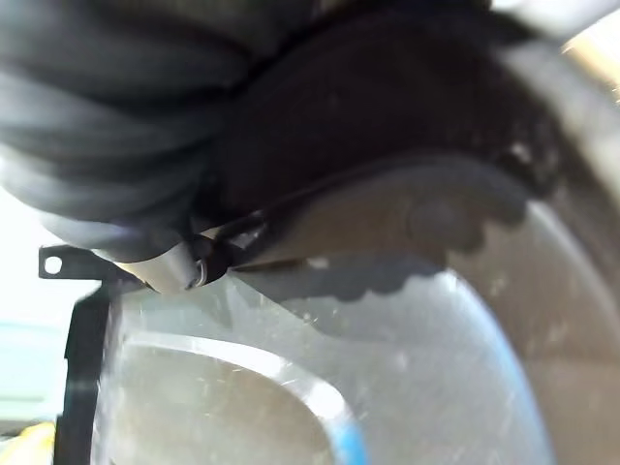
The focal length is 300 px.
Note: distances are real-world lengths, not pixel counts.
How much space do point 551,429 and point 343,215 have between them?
0.071 meters

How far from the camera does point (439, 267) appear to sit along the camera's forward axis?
0.081m

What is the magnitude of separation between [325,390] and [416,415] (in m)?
0.026

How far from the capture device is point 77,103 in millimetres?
48

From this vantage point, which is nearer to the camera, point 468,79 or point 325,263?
point 468,79

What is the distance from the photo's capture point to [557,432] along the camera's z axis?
67 millimetres

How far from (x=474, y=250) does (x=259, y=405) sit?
8.8 cm

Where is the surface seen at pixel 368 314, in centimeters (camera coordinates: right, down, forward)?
(2.1, 1.9, 8.9)

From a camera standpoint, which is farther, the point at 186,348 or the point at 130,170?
the point at 186,348

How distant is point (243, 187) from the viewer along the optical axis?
98 millimetres

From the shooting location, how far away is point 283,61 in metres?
0.075

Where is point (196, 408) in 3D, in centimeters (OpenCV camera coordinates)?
(-4.4, 7.2, 13.7)

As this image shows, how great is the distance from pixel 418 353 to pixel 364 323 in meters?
0.016

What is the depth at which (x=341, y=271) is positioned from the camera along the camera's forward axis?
0.093 m

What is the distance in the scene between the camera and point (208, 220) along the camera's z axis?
0.107 m

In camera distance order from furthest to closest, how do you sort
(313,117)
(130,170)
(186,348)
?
(186,348)
(313,117)
(130,170)

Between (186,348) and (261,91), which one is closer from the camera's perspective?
(261,91)

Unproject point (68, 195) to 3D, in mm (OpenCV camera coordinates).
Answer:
(-44, -10, 59)

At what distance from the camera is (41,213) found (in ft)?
0.215

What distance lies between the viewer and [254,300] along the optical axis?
0.108 meters

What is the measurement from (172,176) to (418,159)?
0.063 m

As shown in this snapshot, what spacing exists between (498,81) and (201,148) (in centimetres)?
7.0

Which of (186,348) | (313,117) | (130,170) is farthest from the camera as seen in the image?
(186,348)
